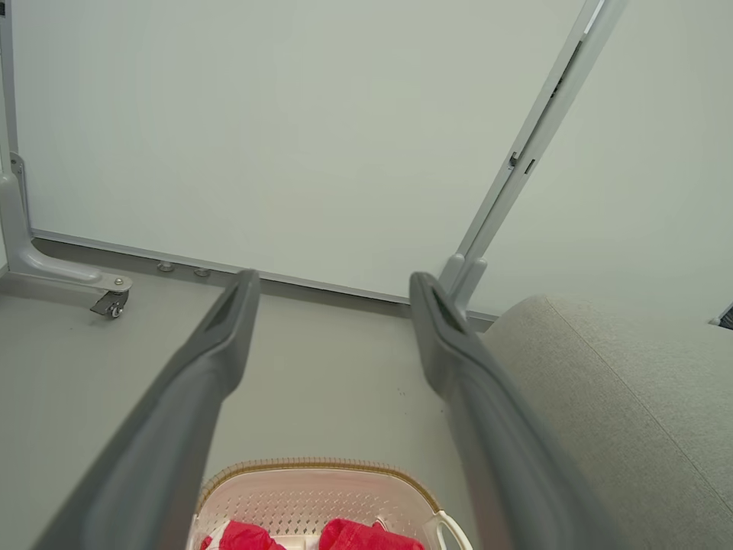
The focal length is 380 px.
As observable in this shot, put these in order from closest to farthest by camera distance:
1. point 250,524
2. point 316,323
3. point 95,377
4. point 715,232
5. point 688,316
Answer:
point 250,524, point 95,377, point 316,323, point 715,232, point 688,316

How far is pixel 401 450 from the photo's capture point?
2.313ft

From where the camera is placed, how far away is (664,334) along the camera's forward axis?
62.1cm

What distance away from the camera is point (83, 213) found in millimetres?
703

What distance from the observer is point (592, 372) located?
546 mm

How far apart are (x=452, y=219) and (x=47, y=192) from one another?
869 mm

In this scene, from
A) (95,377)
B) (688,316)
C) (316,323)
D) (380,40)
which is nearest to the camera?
(95,377)

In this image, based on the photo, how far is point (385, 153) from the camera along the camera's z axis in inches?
30.74

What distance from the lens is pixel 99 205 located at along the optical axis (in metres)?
0.703

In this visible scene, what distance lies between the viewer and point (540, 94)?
78.6cm

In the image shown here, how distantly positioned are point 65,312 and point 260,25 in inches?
25.57

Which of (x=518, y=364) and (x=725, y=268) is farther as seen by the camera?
(x=725, y=268)

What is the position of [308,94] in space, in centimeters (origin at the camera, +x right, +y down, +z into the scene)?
(-10.6, -33.8, 68.3)

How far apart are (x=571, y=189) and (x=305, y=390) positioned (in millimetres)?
760

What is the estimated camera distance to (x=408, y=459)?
2.280 ft

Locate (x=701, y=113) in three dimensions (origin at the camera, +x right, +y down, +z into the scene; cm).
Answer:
(75.0, -36.2, 87.7)

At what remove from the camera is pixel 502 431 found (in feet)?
0.219

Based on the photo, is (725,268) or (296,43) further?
(725,268)

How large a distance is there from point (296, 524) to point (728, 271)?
1399 millimetres

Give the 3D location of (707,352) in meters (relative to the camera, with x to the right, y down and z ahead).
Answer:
(0.519, 0.118, 0.612)

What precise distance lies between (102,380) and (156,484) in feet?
2.273

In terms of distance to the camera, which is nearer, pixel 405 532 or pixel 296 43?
pixel 405 532

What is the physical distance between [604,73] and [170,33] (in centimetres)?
83.5
